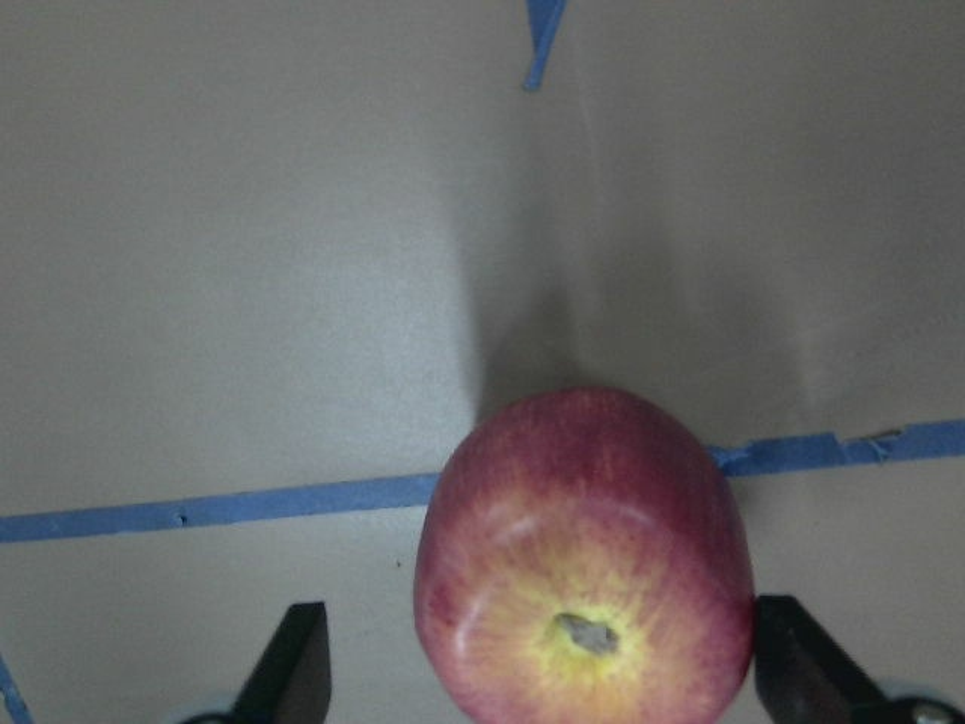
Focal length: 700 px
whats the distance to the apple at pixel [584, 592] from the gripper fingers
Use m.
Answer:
0.036
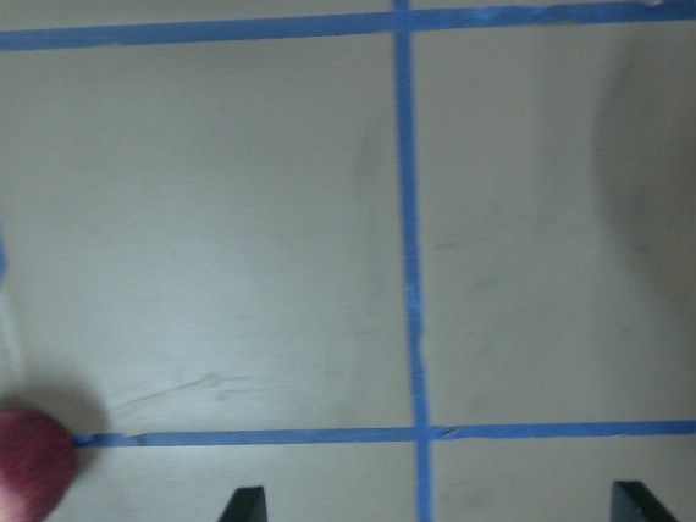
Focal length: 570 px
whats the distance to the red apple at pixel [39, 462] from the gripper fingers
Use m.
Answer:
0.278
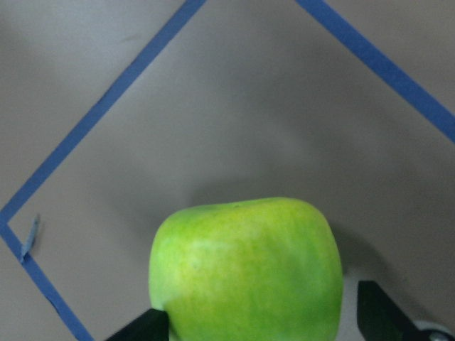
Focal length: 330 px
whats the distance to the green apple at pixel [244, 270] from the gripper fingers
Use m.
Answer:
0.043
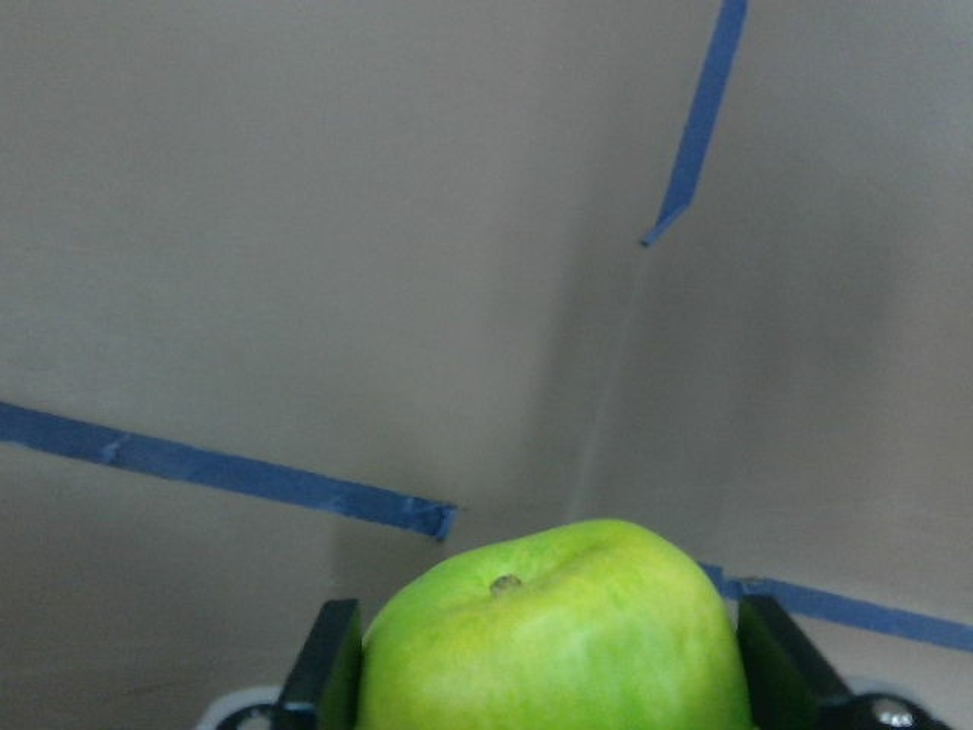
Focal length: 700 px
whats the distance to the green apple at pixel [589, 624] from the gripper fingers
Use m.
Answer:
0.038
